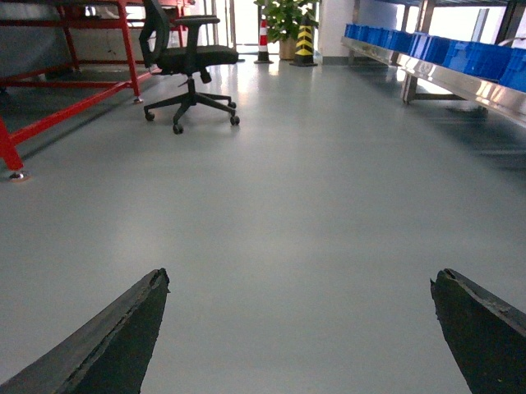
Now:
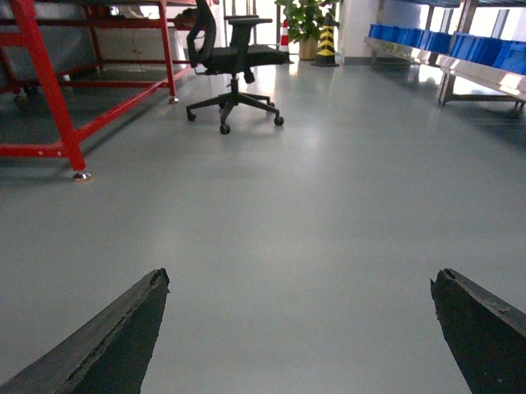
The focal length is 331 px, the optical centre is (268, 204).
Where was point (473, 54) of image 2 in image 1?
[427, 53]
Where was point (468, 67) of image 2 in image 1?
[423, 66]
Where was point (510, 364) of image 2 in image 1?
on the gripper
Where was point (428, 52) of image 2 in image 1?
[391, 52]
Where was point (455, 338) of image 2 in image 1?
on the gripper
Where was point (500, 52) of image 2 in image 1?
[448, 51]
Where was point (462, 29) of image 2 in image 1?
[421, 28]
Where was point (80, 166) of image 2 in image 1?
[16, 166]
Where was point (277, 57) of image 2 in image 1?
[229, 57]
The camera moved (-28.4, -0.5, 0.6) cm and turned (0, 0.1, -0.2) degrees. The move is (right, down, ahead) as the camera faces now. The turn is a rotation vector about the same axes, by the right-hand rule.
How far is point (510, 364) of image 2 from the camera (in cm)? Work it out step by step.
In image 1: it moves with the camera, so can't triangulate
Depth: about 7.0 cm
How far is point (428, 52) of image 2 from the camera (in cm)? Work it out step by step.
In image 1: (391, 52)
Lens distortion: small
Without the rotation = (391, 52) rotated by (0, -0.1, 0.2) degrees = (391, 53)
Shift in x = 391 - 428 = -37 px
Pixels from centre = 391 - 268 = 123 px
Depth = (focal length * move right - pixels from centre * move ahead) / shift = (331 * (-28.4) - 123 * 0.6) / (-37) = (-9400.4 - 73.8) / (-37) = -9474.2 / (-37) = 256.1 cm
